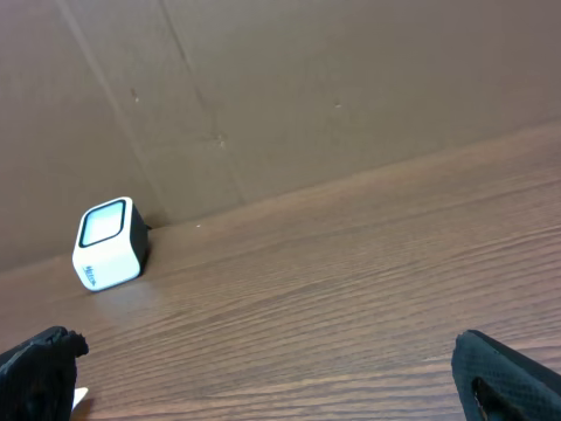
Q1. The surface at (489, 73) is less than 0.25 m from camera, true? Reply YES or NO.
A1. NO

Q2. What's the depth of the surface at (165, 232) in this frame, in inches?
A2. 26.3

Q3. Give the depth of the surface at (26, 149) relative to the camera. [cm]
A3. 65.0

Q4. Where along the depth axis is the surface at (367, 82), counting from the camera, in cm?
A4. 55.8

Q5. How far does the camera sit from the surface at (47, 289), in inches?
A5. 24.5

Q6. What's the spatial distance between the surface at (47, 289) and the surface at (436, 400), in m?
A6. 0.616

